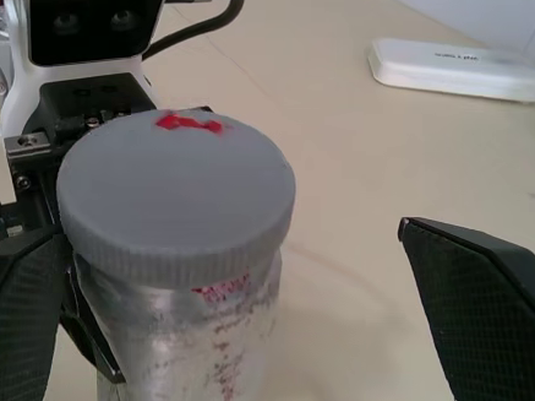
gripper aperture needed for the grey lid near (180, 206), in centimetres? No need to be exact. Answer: 5 centimetres or so.
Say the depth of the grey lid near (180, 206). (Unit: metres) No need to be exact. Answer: Looks like 0.09 metres.
